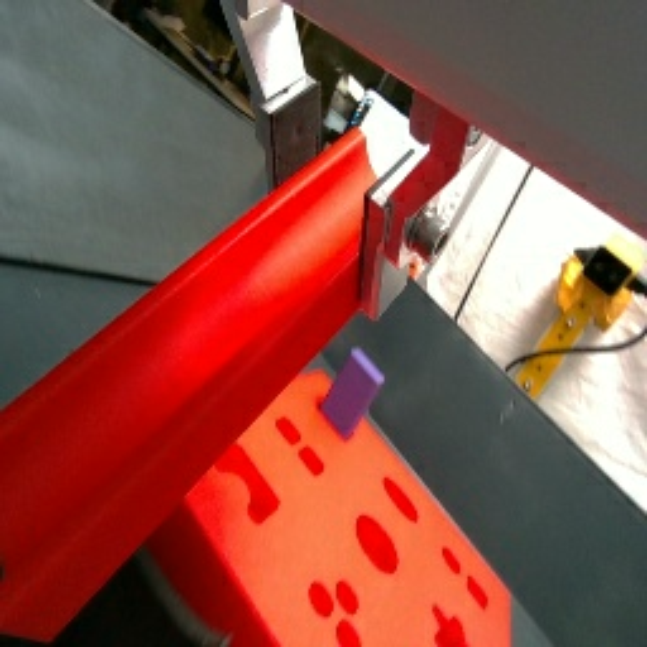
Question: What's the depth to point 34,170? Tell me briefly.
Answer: It's about 32.7 centimetres away.

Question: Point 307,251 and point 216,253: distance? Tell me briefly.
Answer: The distance is about 3.0 centimetres.

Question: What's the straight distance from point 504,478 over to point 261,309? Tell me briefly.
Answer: I get 45.8 centimetres.

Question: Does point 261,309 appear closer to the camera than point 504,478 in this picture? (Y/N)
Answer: Y

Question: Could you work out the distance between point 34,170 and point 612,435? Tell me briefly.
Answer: Straight line: 70.6 centimetres.

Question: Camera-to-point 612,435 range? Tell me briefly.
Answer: Its depth is about 53.3 centimetres.

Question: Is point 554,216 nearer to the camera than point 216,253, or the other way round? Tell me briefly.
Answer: That would be point 216,253.

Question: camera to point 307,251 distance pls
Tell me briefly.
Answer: I'd estimate 13.2 centimetres.

